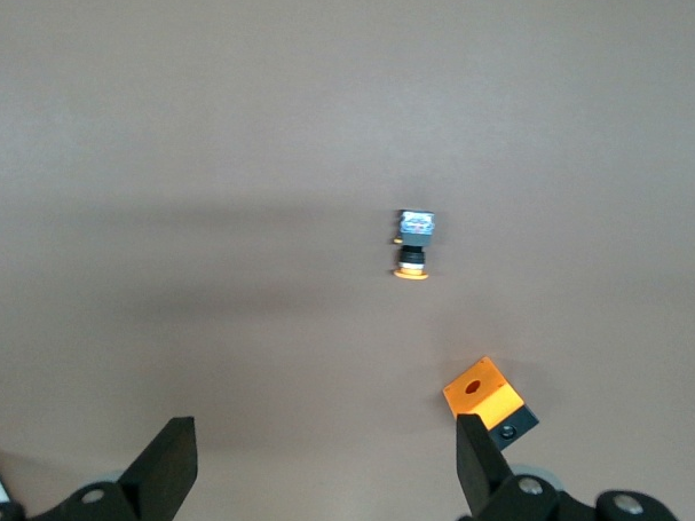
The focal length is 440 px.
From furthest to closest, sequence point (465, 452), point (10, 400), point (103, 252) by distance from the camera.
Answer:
point (10, 400) > point (103, 252) > point (465, 452)

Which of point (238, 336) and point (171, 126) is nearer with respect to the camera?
point (171, 126)

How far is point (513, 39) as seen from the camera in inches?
18.53

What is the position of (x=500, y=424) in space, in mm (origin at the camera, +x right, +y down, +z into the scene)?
(171, 183, 488)

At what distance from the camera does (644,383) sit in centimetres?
55.9

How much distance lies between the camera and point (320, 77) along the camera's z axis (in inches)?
18.85

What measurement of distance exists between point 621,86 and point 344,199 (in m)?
0.33

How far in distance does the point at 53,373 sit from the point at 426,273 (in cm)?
47.6

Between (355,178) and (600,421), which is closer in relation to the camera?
(355,178)

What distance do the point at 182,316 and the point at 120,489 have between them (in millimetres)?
449

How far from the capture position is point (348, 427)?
0.57m

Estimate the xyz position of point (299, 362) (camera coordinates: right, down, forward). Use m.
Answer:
(-0.059, 0.126, 0.550)

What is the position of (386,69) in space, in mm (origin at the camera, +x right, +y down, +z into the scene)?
(42, -207, 477)

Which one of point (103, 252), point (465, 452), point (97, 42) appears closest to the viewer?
point (465, 452)

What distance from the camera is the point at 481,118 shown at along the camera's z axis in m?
0.49

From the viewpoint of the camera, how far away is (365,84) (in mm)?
481

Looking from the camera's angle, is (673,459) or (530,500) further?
(673,459)

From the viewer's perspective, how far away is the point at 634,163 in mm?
500

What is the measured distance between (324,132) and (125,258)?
0.900 ft

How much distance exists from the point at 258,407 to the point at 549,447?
38.6 cm

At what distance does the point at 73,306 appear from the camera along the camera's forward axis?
532 mm

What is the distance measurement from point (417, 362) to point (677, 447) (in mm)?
377

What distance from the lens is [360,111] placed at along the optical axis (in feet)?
1.60
